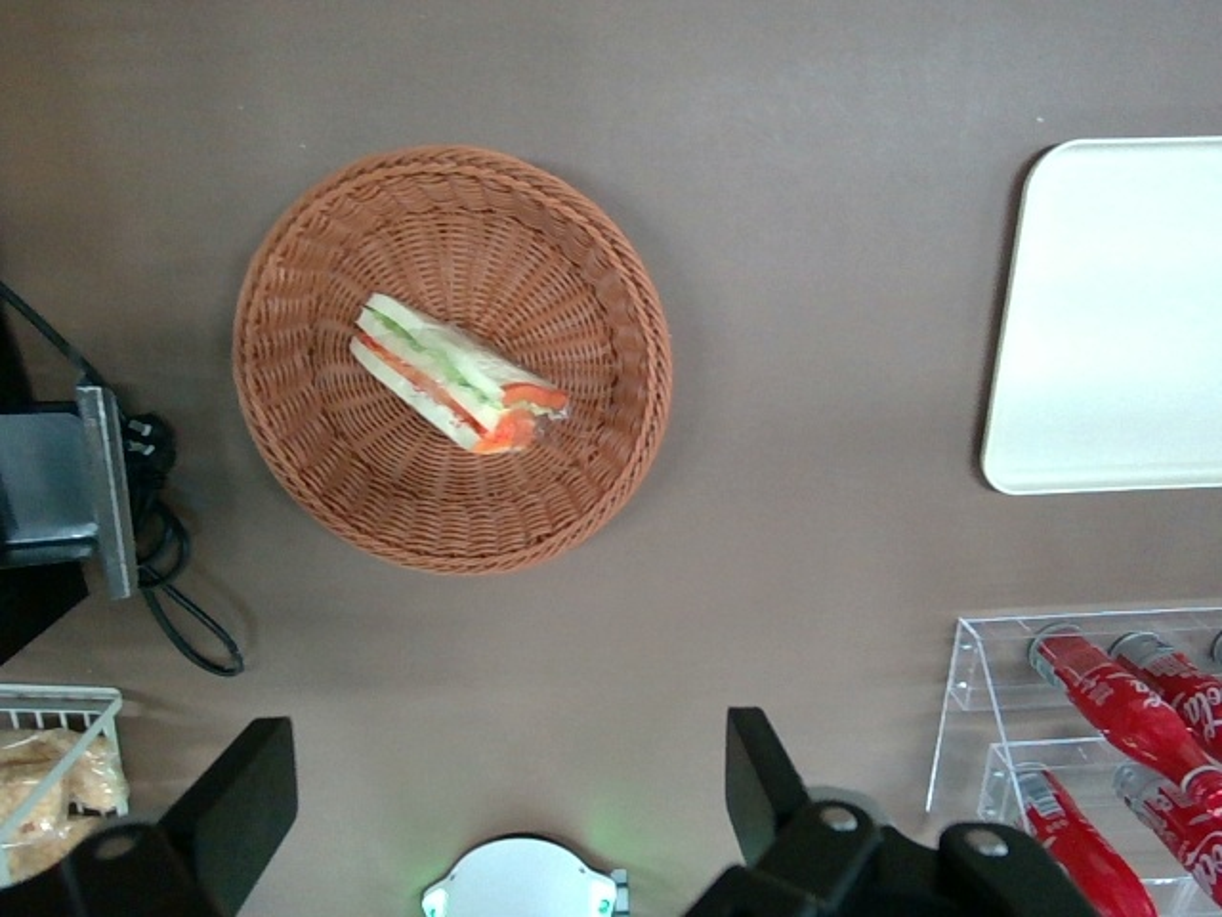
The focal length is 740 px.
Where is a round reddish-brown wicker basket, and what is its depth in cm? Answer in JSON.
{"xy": [573, 516], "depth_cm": 54.6}
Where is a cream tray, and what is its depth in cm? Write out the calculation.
Pixel: (1117, 316)
Edge pixels: (1100, 140), (1100, 491)
Size in pixels = 491 - 140 = 351 px
Actual size: about 27.0 cm
Distance from the camera = focal length * actual size / size in pixels = 740 * 27.0 / 351 = 56.9 cm
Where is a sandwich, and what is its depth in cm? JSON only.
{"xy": [457, 377], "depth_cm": 44.8}
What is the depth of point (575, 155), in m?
0.503
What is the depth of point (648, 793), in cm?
69.9
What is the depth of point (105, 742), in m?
0.611
